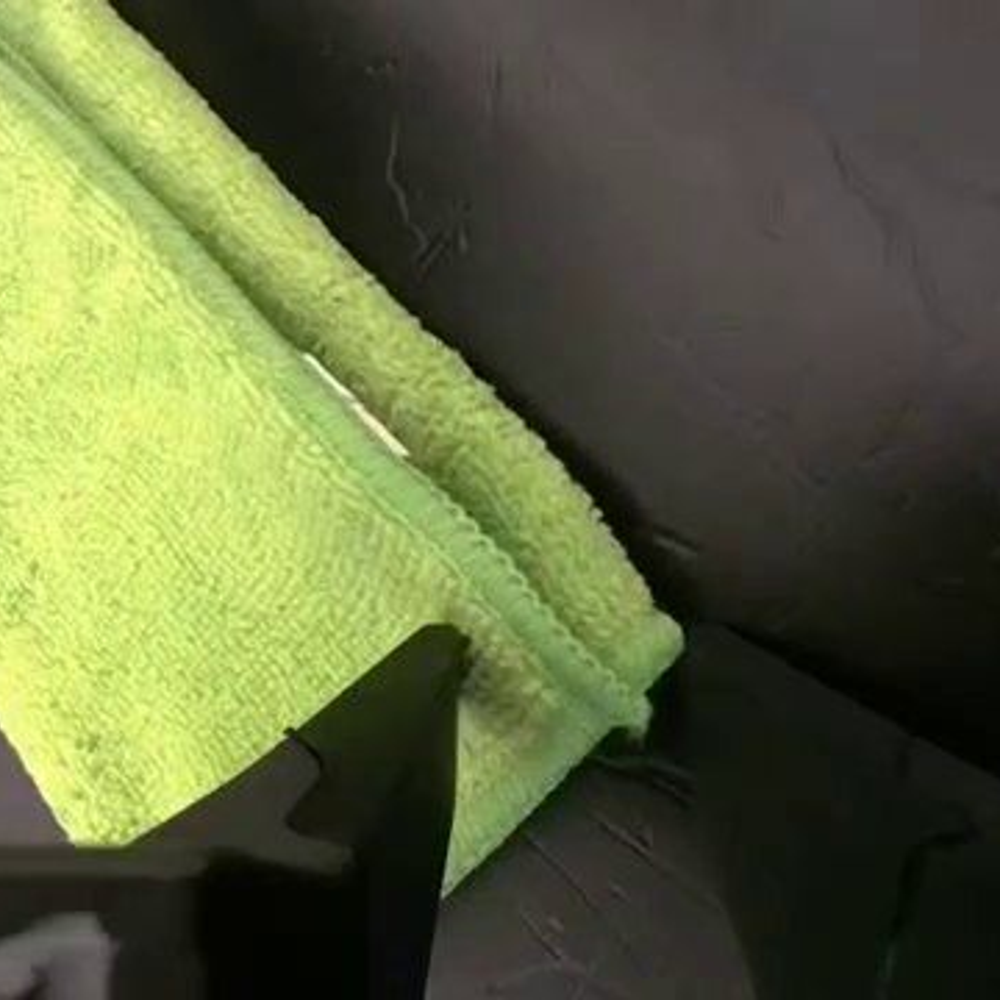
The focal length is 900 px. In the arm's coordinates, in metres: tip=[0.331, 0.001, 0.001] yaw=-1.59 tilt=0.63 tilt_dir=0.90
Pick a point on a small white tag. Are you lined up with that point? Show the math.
Small white tag: at (393, 443)
Where the gripper would land if lowered vertically: (563, 656)
Offset right in the picture ≈ -0.024 m
Offset up in the picture ≈ 0.027 m
Picture right, in the arm's axes = (cos(yaw), sin(yaw)) = (cos(-1.59), sin(-1.59)) = (-0.019, -1.000)
Picture up, in the arm's axes = (-sin(yaw), cos(yaw)) = (1.000, -0.019)
Move = offset right × picture right + offset up × picture up = -0.024 × (-0.019, -1.000) + 0.027 × (1.000, -0.019) = (0.027, 0.023) m
Target = tip + move = (0.331, 0.001) + (0.027, 0.023) = (0.358, 0.024) m
Length of the move = √(0.027² + 0.023²) = 0.035 m
Lined up (within 0.02 m)? 0.035 ≥ 0.02, so no
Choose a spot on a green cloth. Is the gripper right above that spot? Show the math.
Green cloth: at (40, 279)
Where the gripper would land if lowered vertically: (563, 656)
Offset right in the picture ≈ -0.088 m
Offset up in the picture ≈ 0.054 m
Picture right, in the arm's axes = (cos(yaw), sin(yaw)) = (cos(-1.59), sin(-1.59)) = (-0.019, -1.000)
Picture up, in the arm's axes = (-sin(yaw), cos(yaw)) = (1.000, -0.019)
Move = offset right × picture right + offset up × picture up = -0.088 × (-0.019, -1.000) + 0.054 × (1.000, -0.019) = (0.056, 0.087) m
Target = tip + move = (0.331, 0.001) + (0.056, 0.087) = (0.387, 0.088) m
Length of the move = √(0.056² + 0.087²) = 0.103 m
Lined up (within 0.02 m)? 0.103 ≥ 0.02, so no
